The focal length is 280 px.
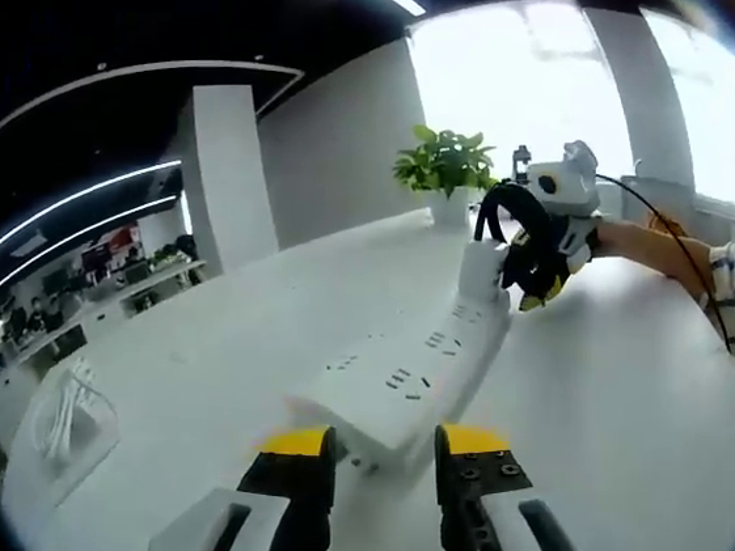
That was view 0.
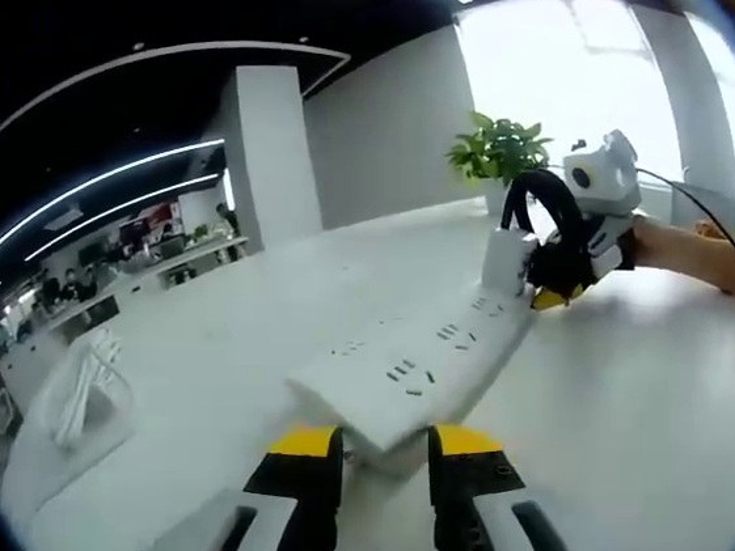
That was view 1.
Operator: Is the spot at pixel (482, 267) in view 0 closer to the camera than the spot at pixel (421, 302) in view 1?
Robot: Yes.
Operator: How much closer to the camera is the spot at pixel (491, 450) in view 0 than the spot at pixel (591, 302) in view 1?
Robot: 131 millimeters.
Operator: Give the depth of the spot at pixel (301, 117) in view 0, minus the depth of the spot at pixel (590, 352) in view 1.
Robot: 2805 millimeters.
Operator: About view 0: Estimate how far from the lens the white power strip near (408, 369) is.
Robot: 141 millimeters.
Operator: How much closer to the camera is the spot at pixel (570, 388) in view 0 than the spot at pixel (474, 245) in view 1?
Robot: 341 millimeters.
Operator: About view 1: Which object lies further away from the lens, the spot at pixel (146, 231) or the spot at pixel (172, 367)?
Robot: The spot at pixel (146, 231).
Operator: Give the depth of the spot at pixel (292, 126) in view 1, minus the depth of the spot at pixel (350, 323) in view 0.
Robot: 2201 millimeters.
